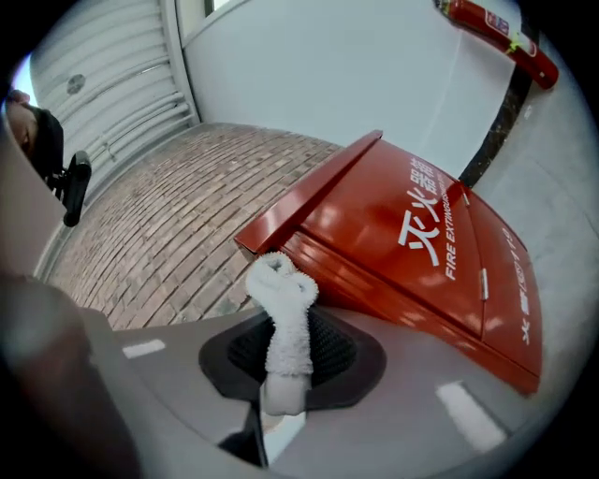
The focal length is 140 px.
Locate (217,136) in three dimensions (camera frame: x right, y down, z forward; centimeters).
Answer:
(-78.7, -98.1, 109.9)

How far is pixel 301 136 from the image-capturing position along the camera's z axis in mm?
875

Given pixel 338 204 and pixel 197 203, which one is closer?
pixel 338 204

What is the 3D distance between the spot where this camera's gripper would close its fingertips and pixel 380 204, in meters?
0.118

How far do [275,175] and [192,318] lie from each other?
61.1 cm

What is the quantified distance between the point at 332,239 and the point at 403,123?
866mm

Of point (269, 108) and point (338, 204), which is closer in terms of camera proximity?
point (338, 204)

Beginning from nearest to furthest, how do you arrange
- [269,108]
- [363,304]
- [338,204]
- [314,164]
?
[363,304] → [338,204] → [314,164] → [269,108]

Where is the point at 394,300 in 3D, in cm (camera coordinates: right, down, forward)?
(6.2, 4.1, 7.6)

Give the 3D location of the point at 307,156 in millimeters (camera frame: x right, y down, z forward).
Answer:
(48, -420, 685)

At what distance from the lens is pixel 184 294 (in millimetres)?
332

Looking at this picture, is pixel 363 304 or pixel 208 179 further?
pixel 208 179

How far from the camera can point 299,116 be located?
2.684 ft

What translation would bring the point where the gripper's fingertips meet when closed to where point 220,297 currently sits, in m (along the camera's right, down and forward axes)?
(-0.198, 0.109, 0.222)

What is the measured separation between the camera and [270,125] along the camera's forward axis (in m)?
0.994

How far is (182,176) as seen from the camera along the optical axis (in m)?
0.716

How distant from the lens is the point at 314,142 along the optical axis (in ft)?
2.610

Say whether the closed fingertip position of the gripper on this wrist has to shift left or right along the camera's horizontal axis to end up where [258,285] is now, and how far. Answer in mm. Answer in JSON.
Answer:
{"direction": "left", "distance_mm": 21}

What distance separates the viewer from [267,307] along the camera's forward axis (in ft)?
0.279

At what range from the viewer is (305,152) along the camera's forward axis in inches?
28.30

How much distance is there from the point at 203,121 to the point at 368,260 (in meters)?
2.528

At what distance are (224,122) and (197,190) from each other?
4.234ft

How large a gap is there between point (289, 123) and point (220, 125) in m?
1.129

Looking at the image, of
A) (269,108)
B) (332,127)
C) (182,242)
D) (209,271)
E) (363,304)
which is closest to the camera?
(363,304)

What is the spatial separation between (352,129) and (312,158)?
346 millimetres

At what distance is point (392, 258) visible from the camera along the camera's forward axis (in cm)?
9.0

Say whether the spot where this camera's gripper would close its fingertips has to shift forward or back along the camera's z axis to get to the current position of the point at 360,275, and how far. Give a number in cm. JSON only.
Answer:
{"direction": "back", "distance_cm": 2.0}
